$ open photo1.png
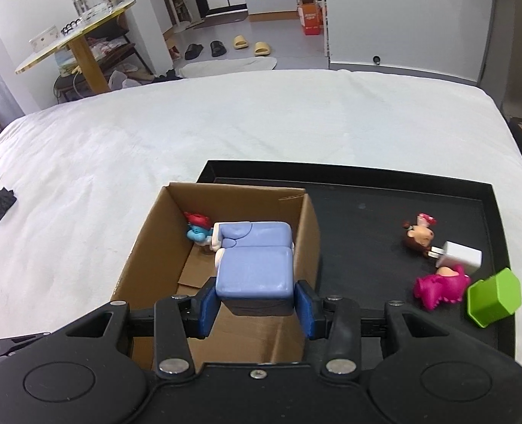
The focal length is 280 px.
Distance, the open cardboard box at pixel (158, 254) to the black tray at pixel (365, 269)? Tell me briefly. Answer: About 9.2 inches.
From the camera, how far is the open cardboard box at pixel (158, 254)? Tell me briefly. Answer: It's roughly 11.4 inches from the lens.
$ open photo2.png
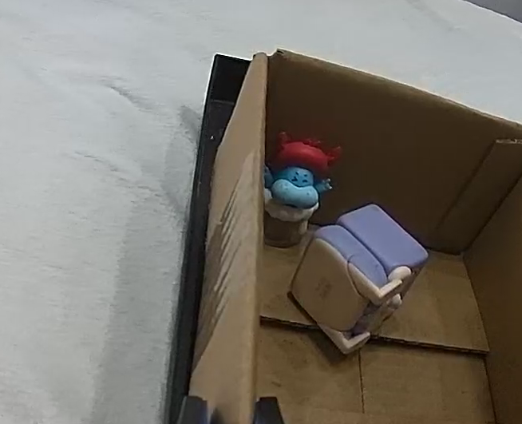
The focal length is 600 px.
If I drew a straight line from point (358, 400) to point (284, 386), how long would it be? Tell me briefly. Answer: roughly 1.4 inches
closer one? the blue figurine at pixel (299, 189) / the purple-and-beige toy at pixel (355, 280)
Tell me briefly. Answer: It looks like the purple-and-beige toy is nearer.
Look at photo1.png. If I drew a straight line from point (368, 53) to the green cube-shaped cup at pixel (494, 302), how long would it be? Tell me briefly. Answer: That's roughly 64.3 inches.
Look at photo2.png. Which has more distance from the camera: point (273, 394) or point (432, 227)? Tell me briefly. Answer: Point (432, 227) is further.
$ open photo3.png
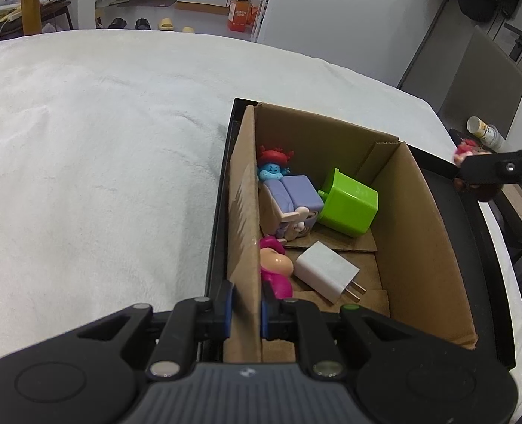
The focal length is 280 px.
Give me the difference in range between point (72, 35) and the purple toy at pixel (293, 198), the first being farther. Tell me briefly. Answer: By about 10.0 inches.
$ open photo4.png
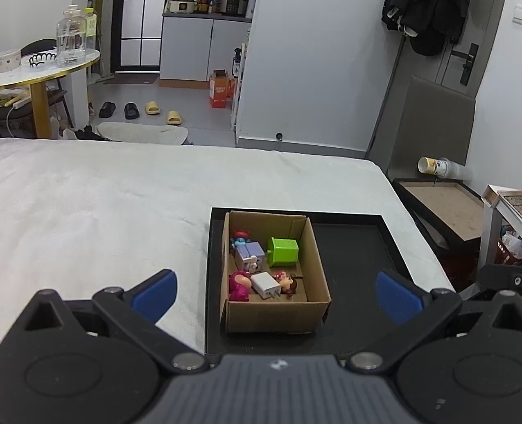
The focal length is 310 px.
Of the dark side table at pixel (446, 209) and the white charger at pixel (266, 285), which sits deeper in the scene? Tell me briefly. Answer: It would be the dark side table.
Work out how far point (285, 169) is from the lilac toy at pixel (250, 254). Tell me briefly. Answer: 17.8 inches or so.
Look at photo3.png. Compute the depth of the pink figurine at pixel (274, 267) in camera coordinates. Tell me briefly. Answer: Depth: 8.0 inches.
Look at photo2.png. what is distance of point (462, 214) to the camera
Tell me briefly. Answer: Approximately 12.4 inches.
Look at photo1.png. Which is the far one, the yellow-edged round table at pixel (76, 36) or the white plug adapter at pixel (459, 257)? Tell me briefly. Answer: The yellow-edged round table sits farther back.
